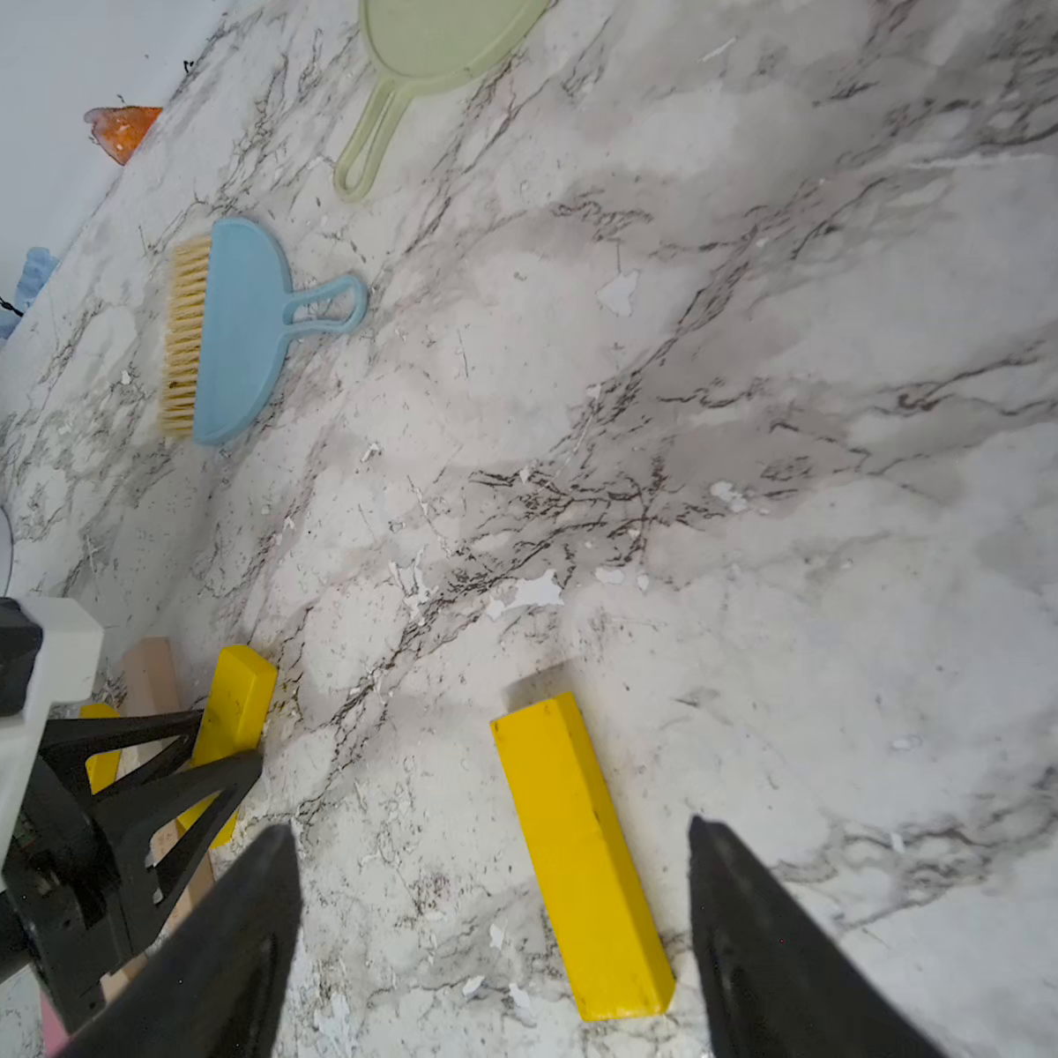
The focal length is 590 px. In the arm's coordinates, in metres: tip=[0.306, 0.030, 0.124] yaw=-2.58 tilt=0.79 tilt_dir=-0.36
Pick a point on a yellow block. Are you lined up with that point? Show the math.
Yellow block: pixel (581, 857)
Where the gripper would land if it went straight down: (669, 734)
Gap right in the picture ≈ -0.027 m
Gap up in the picture ≈ -0.036 m
Picture right, in the arm's axes = (cos(yaw), sin(yaw)) = (cos(-2.58), sin(-2.58)) = (-0.846, -0.533)
Picture up, in the arm's axes = (-sin(yaw), cos(yaw)) = (0.533, -0.846)
Move = gap right × picture right + gap up × picture up = -0.027 × (-0.846, -0.533) + (-0.036) × (0.533, -0.846) = (0.004, 0.045) m
New position = tip + move = (0.306, 0.030) + (0.004, 0.045) = (0.310, 0.075) m
Length of the move = √(0.004² + 0.045²) = 0.045 m
Lined up (within 0.02 m)? 0.045 ≥ 0.02, so no
